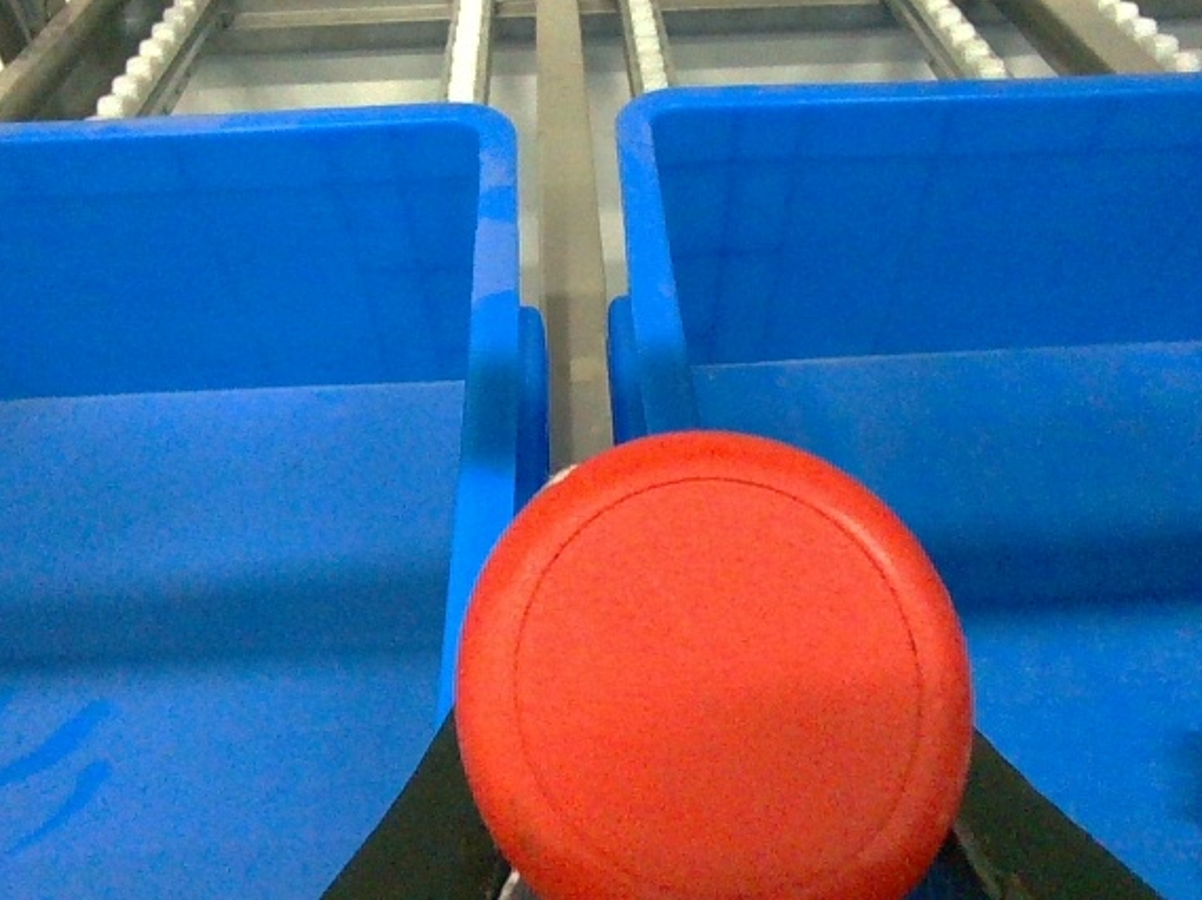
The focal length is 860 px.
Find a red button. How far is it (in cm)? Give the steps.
Pixel: (712, 666)
Edges: (457, 665), (968, 665)
Apparent size = 968 - 457 = 511 px
Actual size: about 3.8 cm
Distance = focal length * actual size / apparent size = 860 * 3.8 / 511 = 6.4 cm
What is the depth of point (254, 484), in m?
0.419
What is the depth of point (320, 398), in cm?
45.0
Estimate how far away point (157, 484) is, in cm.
42.1
